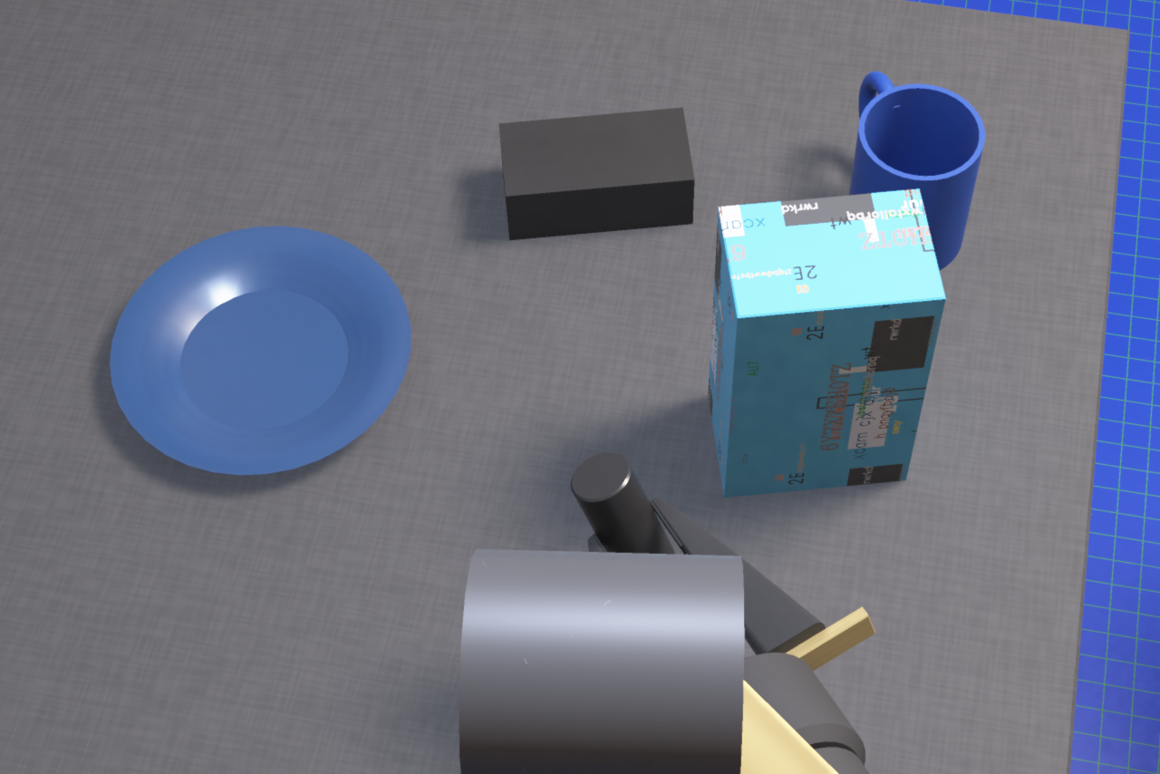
farther object (pixel column 670, row 143 | the cylinder located at column 618, row 506):
pixel column 670, row 143
line length the plate located at column 260, row 350 to the box located at column 821, row 340 (cm):
34.0
point-to-point distance the cylinder located at column 618, row 506–the block located at column 597, row 173 (cm):
30.0
est. distance pixel column 670, row 143 to pixel column 864, row 149 (cm):
12.2
measured depth of the box located at column 821, row 340 (cm):
97.3
closer: pixel column 948, row 0 or the plate located at column 260, row 350:
plate located at column 260, row 350
dist pixel column 641, row 546 to pixel column 832, row 457 (cm):
16.9
sensor-to-block located at column 597, row 173 distance (cm):
116.1
